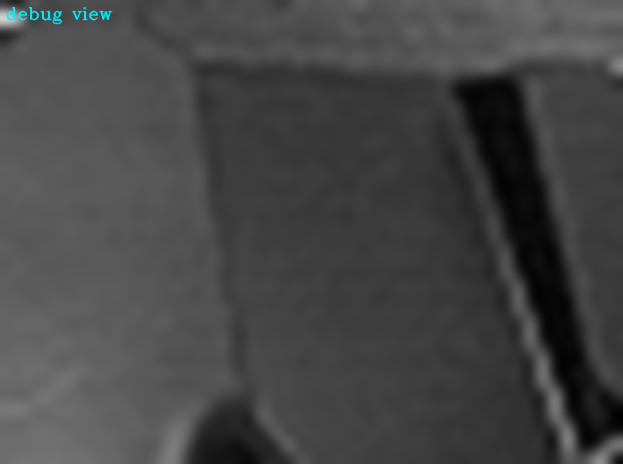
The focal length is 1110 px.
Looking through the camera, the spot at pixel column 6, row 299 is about 45.3 centimeters away.
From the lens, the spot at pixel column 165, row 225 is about 49.4 centimeters away.
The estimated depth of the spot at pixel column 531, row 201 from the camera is 61.3 centimeters.
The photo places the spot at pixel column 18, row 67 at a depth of 50.1 centimeters.
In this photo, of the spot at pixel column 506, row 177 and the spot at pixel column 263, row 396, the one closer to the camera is the spot at pixel column 263, row 396.
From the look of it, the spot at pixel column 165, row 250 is 48.8 centimeters from the camera.
